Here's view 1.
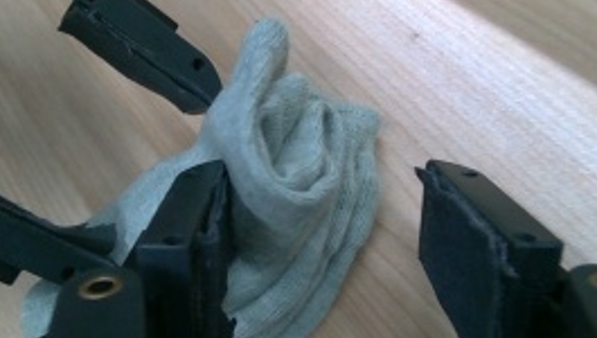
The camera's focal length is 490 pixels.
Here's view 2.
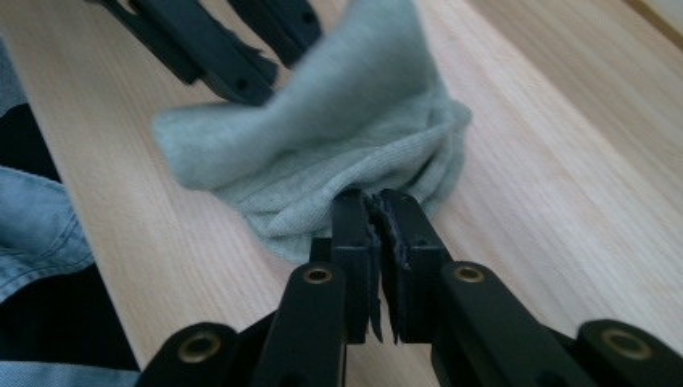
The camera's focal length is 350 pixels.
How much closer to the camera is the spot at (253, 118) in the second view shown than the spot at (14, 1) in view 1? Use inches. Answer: 4.2 inches
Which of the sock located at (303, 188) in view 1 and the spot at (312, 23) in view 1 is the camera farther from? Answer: The spot at (312, 23) in view 1
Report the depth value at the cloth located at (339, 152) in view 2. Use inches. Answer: Approximately 3.8 inches
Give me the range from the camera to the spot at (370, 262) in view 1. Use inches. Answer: Approximately 4.7 inches
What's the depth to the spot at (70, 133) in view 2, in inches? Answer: Approximately 5.7 inches
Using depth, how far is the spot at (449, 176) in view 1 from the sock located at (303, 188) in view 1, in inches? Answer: Approximately 1.0 inches
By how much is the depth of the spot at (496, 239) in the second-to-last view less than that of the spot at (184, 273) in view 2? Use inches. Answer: 2.1 inches
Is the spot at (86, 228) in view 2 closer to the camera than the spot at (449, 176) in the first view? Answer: No
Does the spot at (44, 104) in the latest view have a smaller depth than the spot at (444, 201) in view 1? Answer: No
